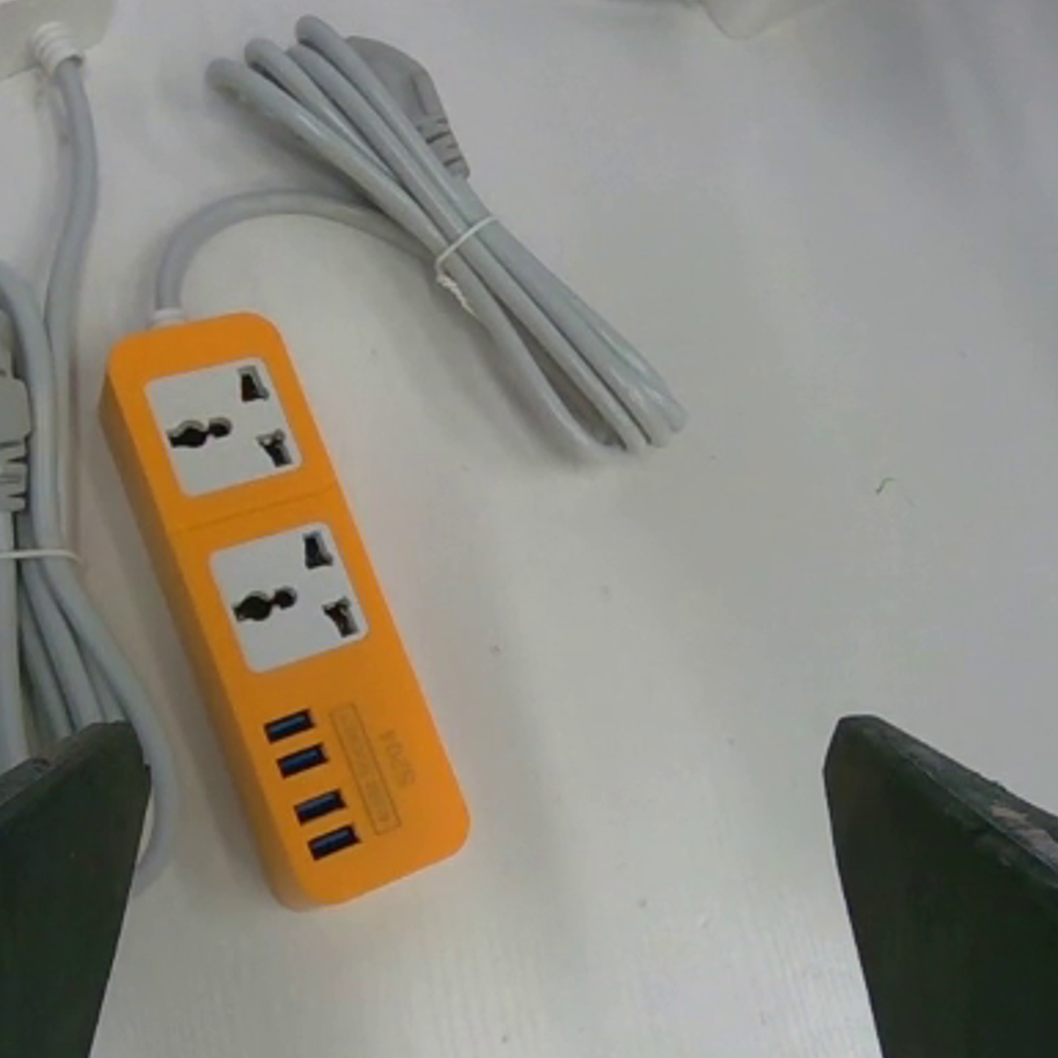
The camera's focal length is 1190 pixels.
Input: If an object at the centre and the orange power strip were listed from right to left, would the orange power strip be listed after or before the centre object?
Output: After
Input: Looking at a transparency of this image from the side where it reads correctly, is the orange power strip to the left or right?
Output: Left
